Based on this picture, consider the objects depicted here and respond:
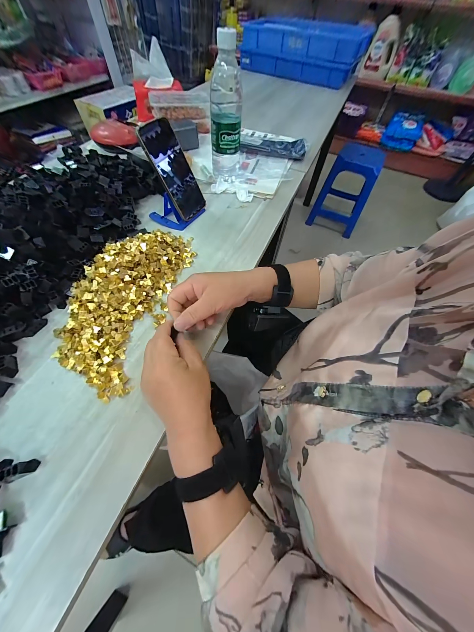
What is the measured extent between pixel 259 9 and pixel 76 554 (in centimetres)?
266.3

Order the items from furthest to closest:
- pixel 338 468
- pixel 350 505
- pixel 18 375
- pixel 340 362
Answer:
pixel 18 375 → pixel 340 362 → pixel 338 468 → pixel 350 505

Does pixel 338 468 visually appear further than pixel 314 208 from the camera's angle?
No

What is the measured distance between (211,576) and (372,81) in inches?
99.41

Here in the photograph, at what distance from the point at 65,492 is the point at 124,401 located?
0.10 metres

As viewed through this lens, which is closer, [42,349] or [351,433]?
[351,433]

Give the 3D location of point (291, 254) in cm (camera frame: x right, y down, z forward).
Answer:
(38.6, -43.3, 150.5)

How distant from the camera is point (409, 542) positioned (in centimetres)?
12.7

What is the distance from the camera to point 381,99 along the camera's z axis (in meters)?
1.85

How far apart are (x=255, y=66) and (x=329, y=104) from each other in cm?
42.1

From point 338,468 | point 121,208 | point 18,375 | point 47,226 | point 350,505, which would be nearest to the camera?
point 350,505

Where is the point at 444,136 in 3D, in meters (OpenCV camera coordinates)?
(1.662, -1.438, 1.705)

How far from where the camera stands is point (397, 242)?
198.0 cm

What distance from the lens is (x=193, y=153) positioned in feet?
1.95

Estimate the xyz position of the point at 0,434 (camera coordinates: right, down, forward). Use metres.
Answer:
(-0.268, 0.134, 0.242)

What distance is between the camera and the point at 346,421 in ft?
0.67

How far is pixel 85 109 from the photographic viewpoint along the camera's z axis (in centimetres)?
140.8

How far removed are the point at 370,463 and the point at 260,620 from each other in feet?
0.47

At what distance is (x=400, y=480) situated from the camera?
150 millimetres

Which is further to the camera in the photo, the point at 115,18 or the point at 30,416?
the point at 115,18

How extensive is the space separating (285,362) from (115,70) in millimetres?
2603

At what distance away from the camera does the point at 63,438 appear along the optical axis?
0.24 metres

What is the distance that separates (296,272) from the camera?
0.33m
